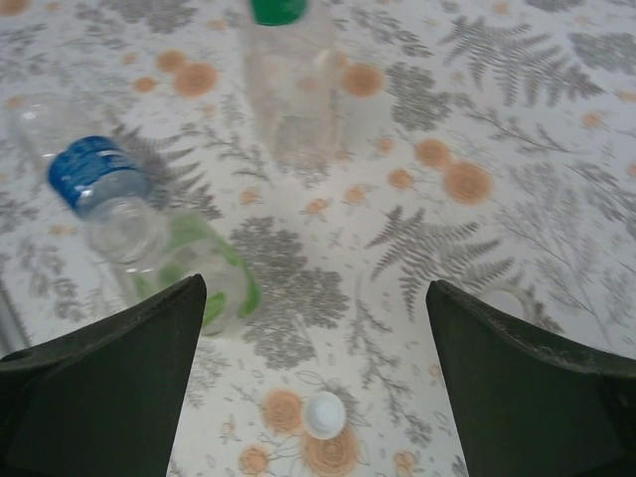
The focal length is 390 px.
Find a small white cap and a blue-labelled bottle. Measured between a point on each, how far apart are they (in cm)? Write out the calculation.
Small white cap: pixel (324, 414), depth ≈ 28.0 cm
Blue-labelled bottle: pixel (98, 179), depth ≈ 30.2 cm
Gap across the image ≈ 24.6 cm
Depth gap = 30.2 − 28.0 = 2.2 cm
Total distance = √(gap across the image² + depth gap²) = √(24.6² + 2.2²) = 24.7 cm
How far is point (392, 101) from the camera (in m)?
0.375
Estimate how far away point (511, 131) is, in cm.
35.2
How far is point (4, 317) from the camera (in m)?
0.333
